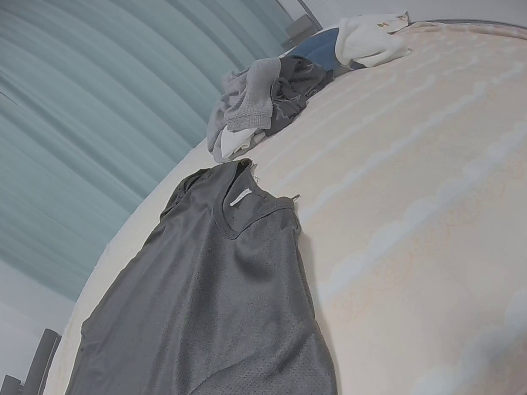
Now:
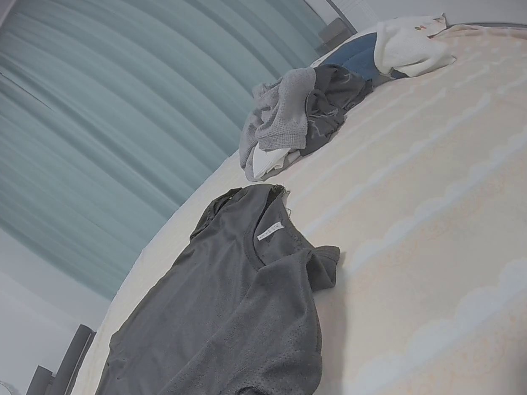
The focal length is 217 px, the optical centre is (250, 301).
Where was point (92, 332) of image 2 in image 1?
[58, 336]
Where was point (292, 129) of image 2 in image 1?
[258, 111]
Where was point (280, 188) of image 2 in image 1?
[248, 161]
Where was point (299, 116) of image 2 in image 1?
[265, 100]
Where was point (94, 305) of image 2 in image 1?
[59, 307]
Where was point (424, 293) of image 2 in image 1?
[376, 211]
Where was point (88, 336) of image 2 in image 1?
[54, 340]
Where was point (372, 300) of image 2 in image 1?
[334, 224]
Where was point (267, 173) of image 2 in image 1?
[235, 153]
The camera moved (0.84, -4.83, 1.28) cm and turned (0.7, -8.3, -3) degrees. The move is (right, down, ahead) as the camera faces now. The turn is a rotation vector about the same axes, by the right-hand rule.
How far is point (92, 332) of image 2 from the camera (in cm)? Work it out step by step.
Same point in image 1: (58, 336)
Lens distortion: too large to triangulate
Depth by eye: about 216.3 cm
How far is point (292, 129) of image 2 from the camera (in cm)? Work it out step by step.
Same point in image 1: (258, 111)
Lens distortion: too large to triangulate
Depth by eye: about 27.9 cm
